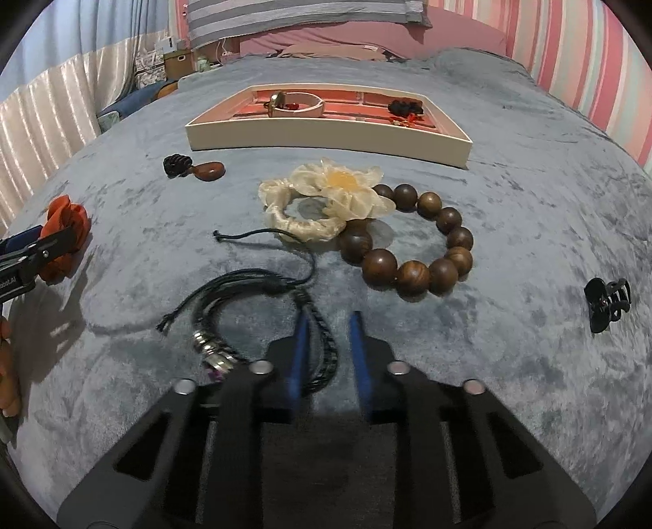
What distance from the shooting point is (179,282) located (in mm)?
133

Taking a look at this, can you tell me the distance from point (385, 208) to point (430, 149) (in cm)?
15.4

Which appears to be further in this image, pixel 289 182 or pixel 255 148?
pixel 255 148

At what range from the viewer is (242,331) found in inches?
4.50

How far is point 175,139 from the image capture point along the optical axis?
0.293 meters

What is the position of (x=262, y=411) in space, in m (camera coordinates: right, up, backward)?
(-0.018, -0.043, -0.061)

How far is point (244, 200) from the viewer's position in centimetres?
18.6

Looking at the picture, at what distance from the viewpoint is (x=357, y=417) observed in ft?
0.306

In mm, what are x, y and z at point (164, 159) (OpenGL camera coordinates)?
(-168, 104, -210)

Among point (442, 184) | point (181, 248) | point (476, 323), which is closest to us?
point (476, 323)

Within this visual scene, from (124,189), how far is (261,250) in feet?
0.697

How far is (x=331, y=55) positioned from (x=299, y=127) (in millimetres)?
1412

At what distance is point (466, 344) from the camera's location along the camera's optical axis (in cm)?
11.7

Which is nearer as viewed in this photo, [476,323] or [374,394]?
[374,394]

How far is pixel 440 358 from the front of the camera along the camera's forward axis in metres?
0.112

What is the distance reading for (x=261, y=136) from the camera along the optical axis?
0.246 metres

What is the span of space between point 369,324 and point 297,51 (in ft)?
5.668

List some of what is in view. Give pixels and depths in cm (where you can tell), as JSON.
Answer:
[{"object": "black tie", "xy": [196, 169]}, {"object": "wooden bead bracelet", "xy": [412, 248]}, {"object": "black braided cord bracelet", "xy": [261, 309]}, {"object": "cream flower scrunchie", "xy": [326, 204], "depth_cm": 14.9}, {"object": "watch", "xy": [296, 106]}]
